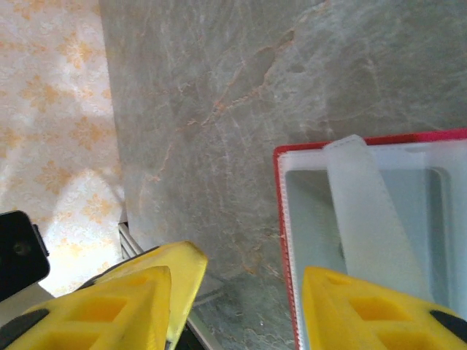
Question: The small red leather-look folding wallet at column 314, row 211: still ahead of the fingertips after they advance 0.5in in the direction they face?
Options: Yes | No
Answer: Yes

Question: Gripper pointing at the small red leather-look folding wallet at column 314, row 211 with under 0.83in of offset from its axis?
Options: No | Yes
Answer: No

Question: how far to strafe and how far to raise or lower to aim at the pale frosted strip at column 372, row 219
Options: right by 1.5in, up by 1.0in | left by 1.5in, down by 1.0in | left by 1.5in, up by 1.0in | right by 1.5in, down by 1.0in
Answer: right by 1.5in, up by 1.0in

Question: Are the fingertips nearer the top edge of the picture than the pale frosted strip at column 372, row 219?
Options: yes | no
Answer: no

